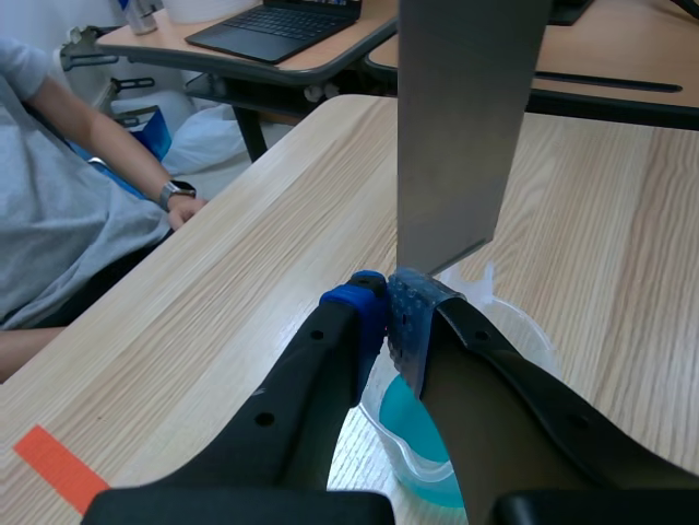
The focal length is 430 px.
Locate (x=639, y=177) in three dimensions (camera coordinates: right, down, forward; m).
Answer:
(0.268, -0.088, 0.397)

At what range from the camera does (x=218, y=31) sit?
90.3 centimetres

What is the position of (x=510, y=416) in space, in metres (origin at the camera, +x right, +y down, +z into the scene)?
(0.027, 0.025, 0.074)

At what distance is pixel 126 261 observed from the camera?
0.631m

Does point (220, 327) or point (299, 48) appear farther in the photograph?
point (299, 48)

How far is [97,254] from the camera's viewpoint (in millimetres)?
596

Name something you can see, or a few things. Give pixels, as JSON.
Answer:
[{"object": "beaker", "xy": [421, 436]}]

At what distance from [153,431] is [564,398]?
29.5 cm

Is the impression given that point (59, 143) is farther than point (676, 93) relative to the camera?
Yes

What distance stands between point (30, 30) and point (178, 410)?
2.135 metres

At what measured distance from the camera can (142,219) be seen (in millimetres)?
684

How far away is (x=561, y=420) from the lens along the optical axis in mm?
66

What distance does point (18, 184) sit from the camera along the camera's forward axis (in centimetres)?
56.4

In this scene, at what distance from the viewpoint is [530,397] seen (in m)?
0.070

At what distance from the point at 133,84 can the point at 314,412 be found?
2.539 metres

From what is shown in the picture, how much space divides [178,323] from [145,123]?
1781 mm

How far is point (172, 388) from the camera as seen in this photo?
0.315 meters

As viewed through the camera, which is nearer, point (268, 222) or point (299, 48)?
point (268, 222)
